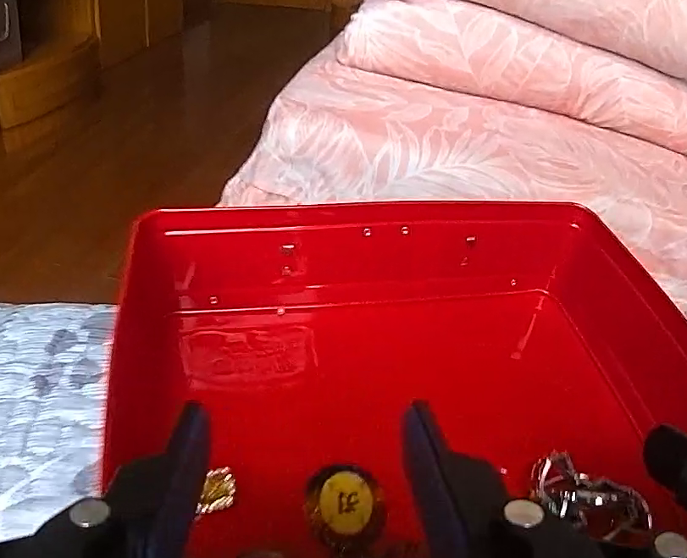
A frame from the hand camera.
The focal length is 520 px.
The extra depth of the point at <493, 311> over the point at <148, 516> is 224 mm.
As the crow flies, the point at <109, 79> to the point at <335, 166> is 1707 mm.
The z-distance from the camera to the point at <200, 30> is 2614 mm.
Comparing how far the point at <396, 259> and the point at <664, 102> are from the camera, the nearer is the point at <396, 259>.
Between the point at <109, 79> and the point at <335, 166>, the more distant from the lens is the point at <109, 79>.
